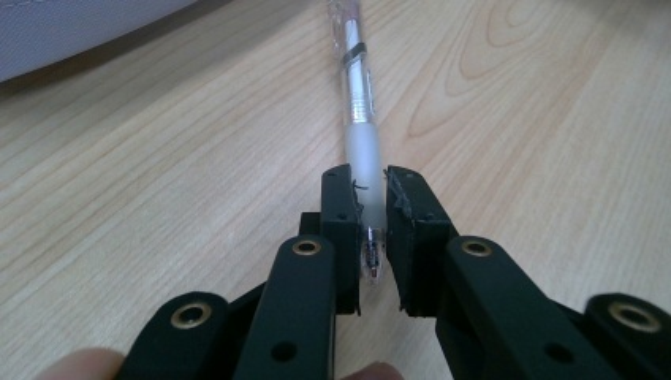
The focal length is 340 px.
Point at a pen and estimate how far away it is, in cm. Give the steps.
Location: (361, 149)
Opposite edges: (346, 142), (378, 138)
Span in pixels = sqrt((378 - 346)**2 + (142 - 138)**2) = 32 px
True span ~ 1.0 cm
Distance = focal length * true span / span in pixels = 340 * 1.0 / 32 = 10.6 cm
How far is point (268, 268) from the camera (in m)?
0.108
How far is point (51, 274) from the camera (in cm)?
9.9
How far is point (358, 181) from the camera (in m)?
0.101
